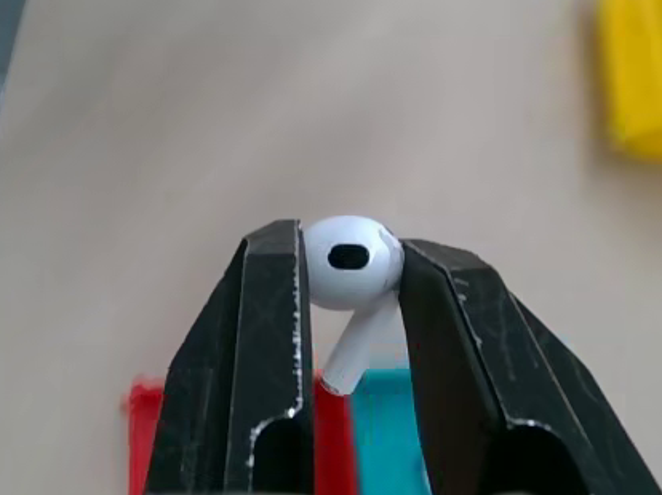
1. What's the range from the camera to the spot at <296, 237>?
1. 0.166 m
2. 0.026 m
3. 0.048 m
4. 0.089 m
4. 0.089 m
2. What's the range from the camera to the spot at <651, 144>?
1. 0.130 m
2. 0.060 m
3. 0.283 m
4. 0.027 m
3. 0.283 m
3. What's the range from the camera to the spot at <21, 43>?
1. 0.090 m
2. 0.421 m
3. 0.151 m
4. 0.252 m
4. 0.252 m
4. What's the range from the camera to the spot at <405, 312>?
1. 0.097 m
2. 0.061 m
1. 0.097 m
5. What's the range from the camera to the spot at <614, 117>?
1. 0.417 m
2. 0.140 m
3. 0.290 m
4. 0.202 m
3. 0.290 m
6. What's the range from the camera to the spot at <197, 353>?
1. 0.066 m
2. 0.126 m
1. 0.066 m
